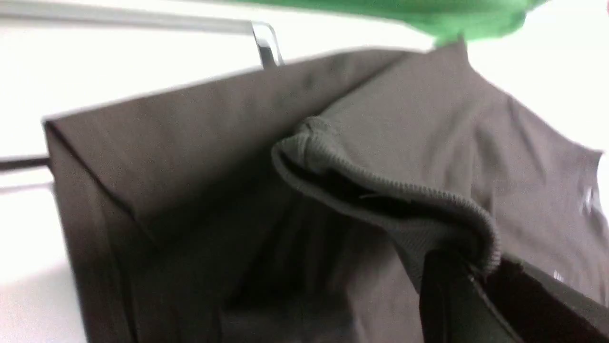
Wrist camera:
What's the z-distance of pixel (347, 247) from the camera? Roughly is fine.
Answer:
It's roughly 32cm from the lens.
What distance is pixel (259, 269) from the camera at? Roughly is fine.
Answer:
Maybe 29cm.
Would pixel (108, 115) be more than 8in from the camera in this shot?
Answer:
yep
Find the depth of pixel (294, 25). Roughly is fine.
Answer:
37cm, roughly.
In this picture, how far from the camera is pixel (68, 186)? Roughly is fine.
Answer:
Close to 24cm.
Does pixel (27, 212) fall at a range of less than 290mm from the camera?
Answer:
yep
